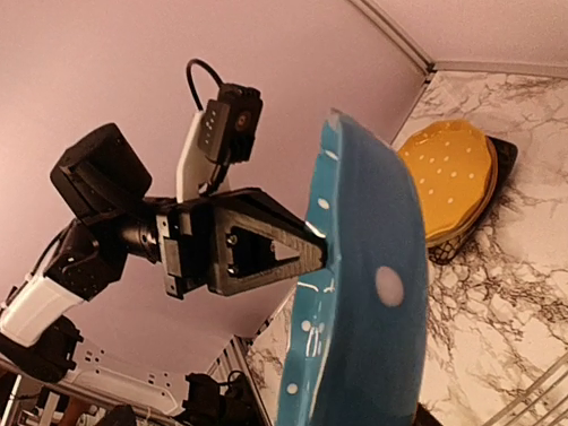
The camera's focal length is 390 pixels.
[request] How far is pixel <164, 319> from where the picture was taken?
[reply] 0.780 m
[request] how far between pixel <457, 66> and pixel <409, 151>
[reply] 0.234 m
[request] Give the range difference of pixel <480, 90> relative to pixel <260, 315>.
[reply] -0.233 m
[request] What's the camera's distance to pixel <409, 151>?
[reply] 0.600 m
